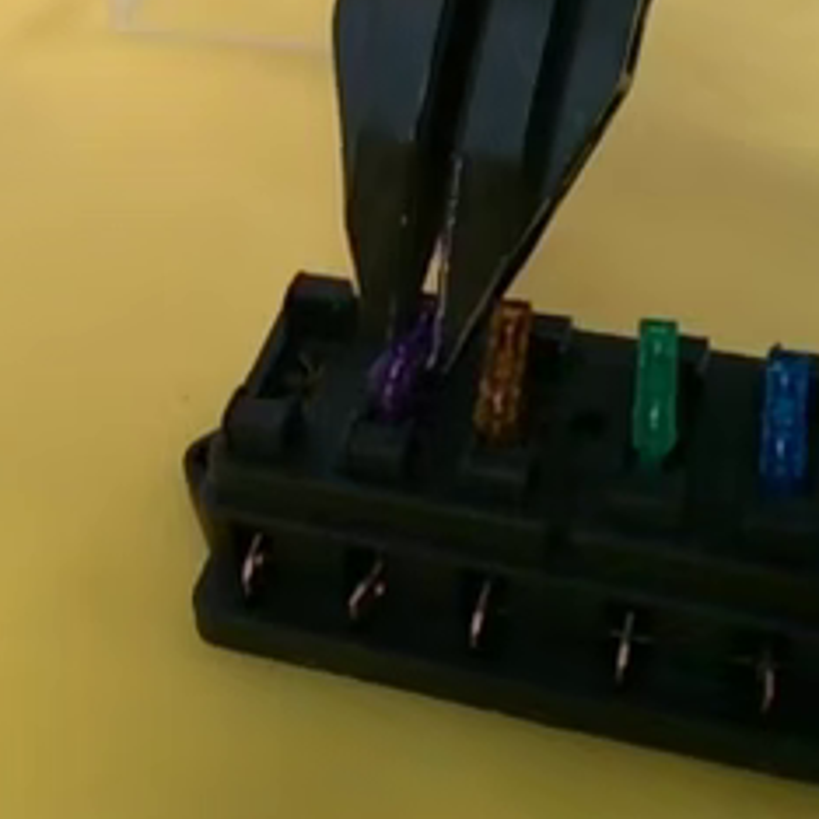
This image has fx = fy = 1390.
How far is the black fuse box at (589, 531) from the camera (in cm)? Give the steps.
Real span ≈ 4.8 cm
Edges: (546, 719), (633, 344)
Span in the image = √((633 − 546)² + (719 − 344)²) = 385 px
Depth = focal length × real span ÷ span in the image = 1390 × 4.8 ÷ 385 = 17.3 cm
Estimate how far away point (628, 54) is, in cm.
16.1
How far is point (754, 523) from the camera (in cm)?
15.7
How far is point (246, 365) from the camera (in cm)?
22.3
